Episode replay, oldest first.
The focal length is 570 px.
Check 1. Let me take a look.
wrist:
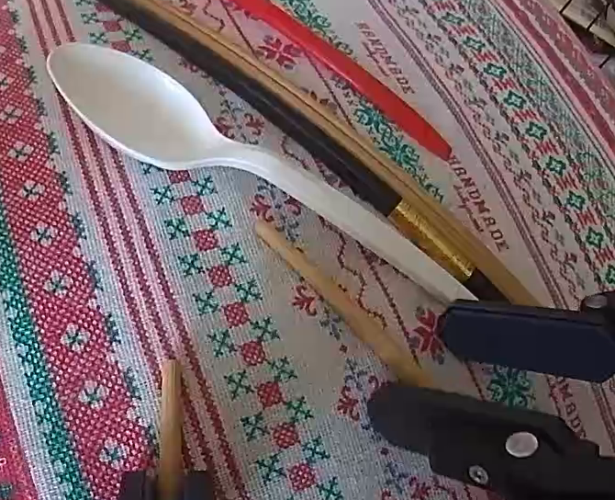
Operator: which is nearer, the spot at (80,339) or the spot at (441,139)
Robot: The spot at (80,339)
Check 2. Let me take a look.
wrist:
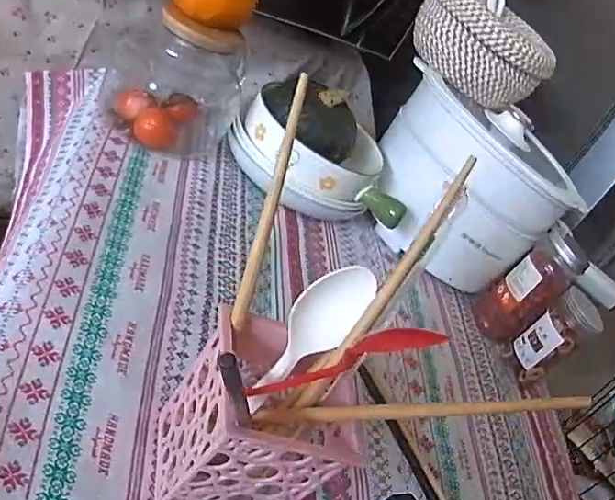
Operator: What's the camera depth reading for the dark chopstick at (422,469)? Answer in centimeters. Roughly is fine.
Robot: Roughly 42 centimetres
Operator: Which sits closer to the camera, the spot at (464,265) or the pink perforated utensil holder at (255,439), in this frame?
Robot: The pink perforated utensil holder at (255,439)
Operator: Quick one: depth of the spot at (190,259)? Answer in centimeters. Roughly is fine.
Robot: Roughly 45 centimetres
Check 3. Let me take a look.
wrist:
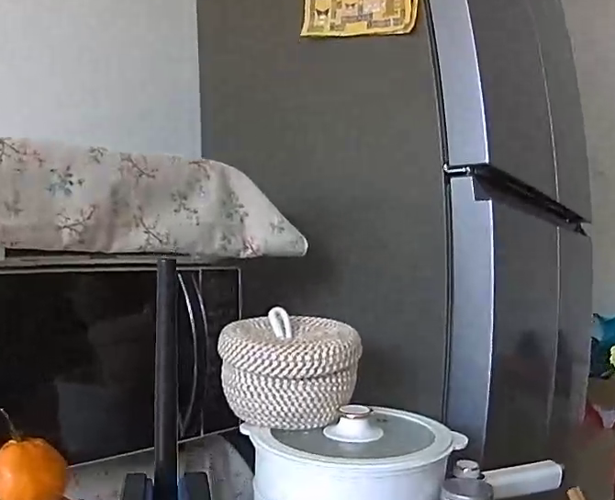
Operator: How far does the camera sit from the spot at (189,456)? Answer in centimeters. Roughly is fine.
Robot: Roughly 82 centimetres
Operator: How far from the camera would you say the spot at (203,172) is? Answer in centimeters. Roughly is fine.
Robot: Roughly 79 centimetres
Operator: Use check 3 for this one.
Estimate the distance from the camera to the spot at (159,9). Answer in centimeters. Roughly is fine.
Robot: Roughly 118 centimetres
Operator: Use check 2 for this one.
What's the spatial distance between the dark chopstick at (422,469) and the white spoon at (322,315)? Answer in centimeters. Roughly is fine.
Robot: Roughly 21 centimetres
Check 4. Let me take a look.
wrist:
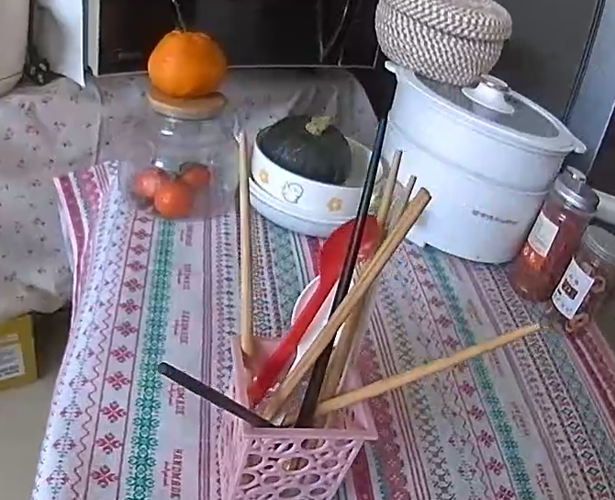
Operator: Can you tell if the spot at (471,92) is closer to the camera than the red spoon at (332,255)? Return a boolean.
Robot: False
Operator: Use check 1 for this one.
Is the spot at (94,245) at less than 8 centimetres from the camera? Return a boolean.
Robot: False
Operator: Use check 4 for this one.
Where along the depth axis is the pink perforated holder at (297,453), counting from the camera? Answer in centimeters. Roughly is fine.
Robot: Roughly 31 centimetres
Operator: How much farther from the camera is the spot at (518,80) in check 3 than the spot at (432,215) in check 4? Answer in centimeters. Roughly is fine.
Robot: 32 centimetres
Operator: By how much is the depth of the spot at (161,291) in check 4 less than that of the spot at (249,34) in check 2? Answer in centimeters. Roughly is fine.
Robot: 22 centimetres
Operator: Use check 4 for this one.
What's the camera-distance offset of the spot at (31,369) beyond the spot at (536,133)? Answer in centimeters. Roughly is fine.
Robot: Roughly 11 centimetres
